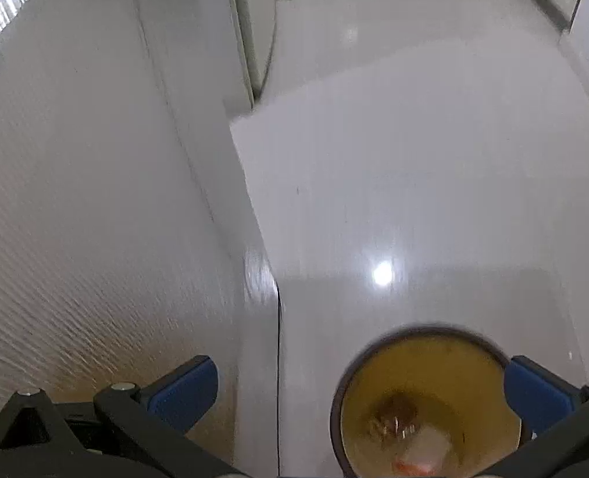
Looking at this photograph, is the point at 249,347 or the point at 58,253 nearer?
the point at 58,253

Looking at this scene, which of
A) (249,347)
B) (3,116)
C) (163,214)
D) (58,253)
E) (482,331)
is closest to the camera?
(3,116)

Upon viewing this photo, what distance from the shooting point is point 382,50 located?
4.187ft

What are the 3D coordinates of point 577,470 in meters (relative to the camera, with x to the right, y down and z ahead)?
(0.045, 0.038, 0.052)

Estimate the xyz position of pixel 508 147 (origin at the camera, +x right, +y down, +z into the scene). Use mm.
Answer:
(542, -244, 1005)

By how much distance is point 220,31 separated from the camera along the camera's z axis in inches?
37.62

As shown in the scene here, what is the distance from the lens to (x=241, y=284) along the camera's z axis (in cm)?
45.7

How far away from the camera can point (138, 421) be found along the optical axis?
83mm

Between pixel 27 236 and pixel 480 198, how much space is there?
94.8 cm

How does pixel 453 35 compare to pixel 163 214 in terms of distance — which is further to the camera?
pixel 453 35

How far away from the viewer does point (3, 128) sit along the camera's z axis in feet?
0.391

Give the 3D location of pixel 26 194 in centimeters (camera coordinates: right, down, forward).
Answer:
(-9.8, -1.7, 13.5)

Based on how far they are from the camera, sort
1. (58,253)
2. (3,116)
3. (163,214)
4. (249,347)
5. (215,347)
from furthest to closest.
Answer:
(249,347) → (215,347) → (163,214) → (58,253) → (3,116)

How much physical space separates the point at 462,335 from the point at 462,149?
647 millimetres

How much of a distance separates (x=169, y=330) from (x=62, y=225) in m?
0.126

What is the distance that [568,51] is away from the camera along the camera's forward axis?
3.904 feet

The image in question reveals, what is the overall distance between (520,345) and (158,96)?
2.486ft

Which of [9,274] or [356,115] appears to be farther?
[356,115]

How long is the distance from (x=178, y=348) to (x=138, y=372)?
0.198 feet

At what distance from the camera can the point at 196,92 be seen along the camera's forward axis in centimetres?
34.8

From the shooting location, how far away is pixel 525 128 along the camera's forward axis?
104.0 cm

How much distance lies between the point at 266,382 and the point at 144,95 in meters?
0.468

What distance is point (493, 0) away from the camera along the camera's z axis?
146.4 cm
